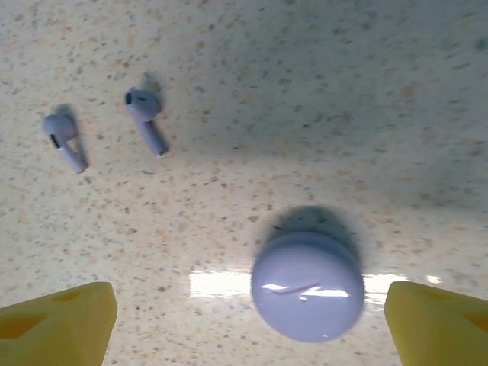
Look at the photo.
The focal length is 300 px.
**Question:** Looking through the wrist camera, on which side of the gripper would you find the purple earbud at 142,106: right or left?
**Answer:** left

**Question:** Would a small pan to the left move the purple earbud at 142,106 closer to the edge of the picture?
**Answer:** no

